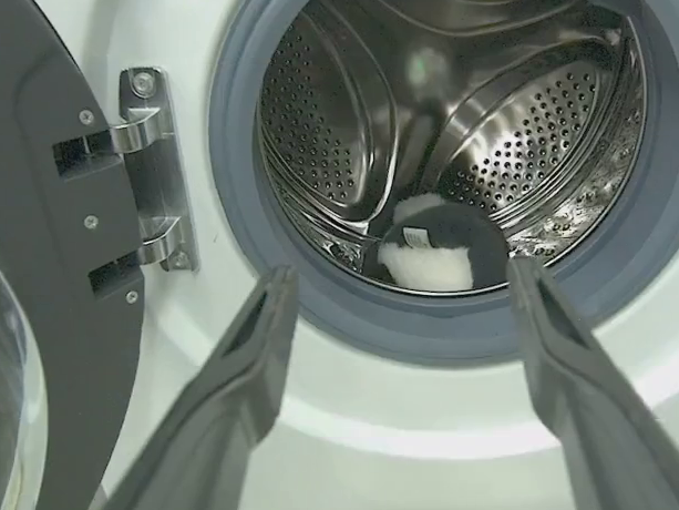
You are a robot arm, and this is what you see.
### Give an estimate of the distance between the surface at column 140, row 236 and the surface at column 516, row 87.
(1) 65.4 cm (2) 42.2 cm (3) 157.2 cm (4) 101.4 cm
2

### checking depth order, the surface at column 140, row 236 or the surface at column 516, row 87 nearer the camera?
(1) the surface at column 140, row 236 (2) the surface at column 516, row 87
1

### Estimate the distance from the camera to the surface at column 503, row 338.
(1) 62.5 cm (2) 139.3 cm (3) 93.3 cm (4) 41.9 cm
4

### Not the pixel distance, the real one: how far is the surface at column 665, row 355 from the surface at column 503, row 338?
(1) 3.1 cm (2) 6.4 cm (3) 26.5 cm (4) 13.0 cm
4

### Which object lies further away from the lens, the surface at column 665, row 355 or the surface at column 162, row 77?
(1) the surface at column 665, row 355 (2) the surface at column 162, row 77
1

